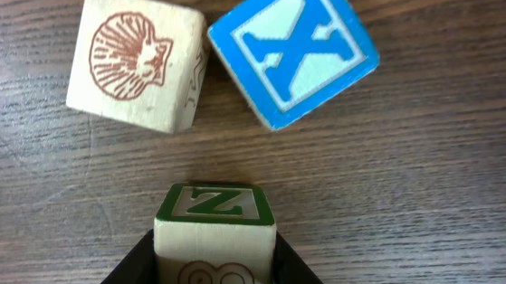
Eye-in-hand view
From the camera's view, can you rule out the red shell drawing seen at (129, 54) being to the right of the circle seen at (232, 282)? Yes.
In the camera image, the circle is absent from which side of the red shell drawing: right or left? Left.
